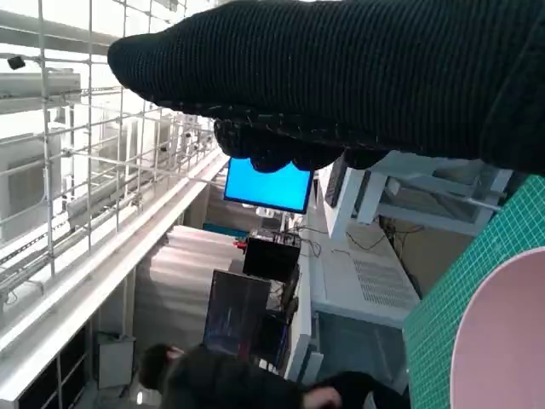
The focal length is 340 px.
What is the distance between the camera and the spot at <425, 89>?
That's 60 mm.

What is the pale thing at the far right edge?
It is a smooth pink rounded object, like a bowl or plate.

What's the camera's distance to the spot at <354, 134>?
68 mm, roughly.

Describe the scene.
The view is tilted and shows an indoor workspace with several screens, white desks and cables. A black ribbed glove or sleeve stretches across the top, and a metal grid runs along the left in front of bright windows. Someone in dark clothing is at the bottom, and a pink rounded object sits on a green gridded surface at the right.

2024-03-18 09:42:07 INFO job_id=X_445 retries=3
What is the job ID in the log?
The job ID is X_445.

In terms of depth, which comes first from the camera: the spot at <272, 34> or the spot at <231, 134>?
It's the spot at <272, 34>.

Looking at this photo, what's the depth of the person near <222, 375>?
1122 mm.

